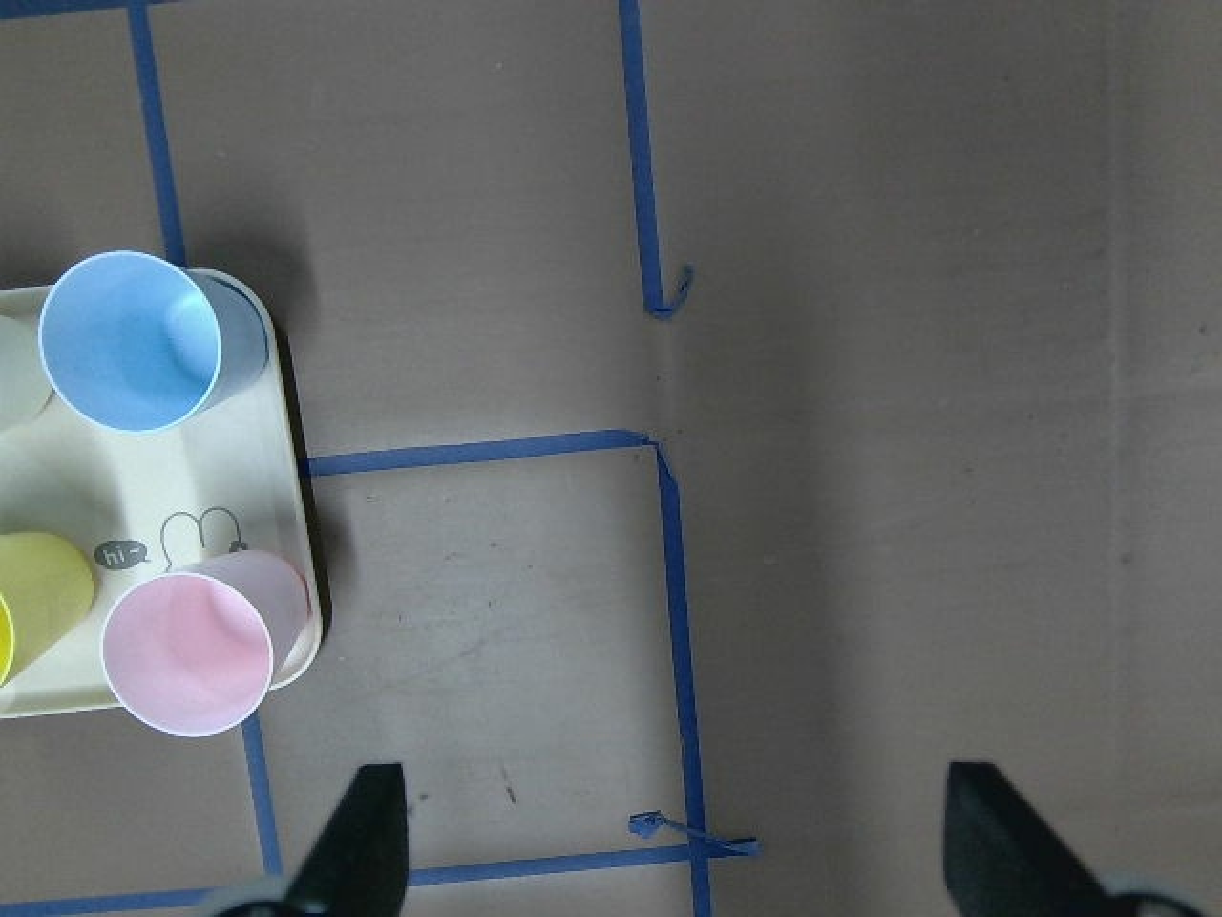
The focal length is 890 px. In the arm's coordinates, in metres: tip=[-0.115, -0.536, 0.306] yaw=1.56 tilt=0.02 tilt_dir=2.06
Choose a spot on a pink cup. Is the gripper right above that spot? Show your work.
Pink cup: pixel (186, 658)
Spot straight below the gripper: (632, 510)
Error right in the image ~ -0.220 m
Error up in the image ~ -0.062 m
Image right, in the arm's axes = (cos(yaw), sin(yaw)) = (cos(1.56), sin(1.56)) = (0.011, 1.000)
Image up, in the arm's axes = (-sin(yaw), cos(yaw)) = (-1.000, 0.011)
Move = error right * image right + error up * image up = -0.220 * (0.011, 1.000) + (-0.062) * (-1.000, 0.011) = (0.060, -0.221) m
Goal = tip + move = (-0.115, -0.536) + (0.060, -0.221) = (-0.055, -0.757) m
Length of the move = sqrt(0.060**2 + (-0.221)**2) = 0.229 m
Lined up (within 0.02 m)? 0.229 >= 0.02, so no
